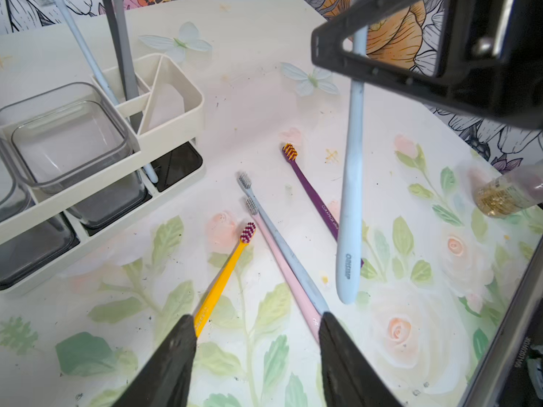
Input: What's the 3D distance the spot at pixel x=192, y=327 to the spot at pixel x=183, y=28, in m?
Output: My estimate is 0.499 m.
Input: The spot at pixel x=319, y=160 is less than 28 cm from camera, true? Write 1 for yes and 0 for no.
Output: 0
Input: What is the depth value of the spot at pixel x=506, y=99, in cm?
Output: I'd estimate 9.4 cm.
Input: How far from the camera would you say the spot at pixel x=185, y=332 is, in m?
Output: Estimated at 0.085 m.
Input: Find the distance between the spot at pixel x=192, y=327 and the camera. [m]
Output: Roughly 0.093 m from the viewpoint.
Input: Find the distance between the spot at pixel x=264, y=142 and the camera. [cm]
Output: Around 36.2 cm.
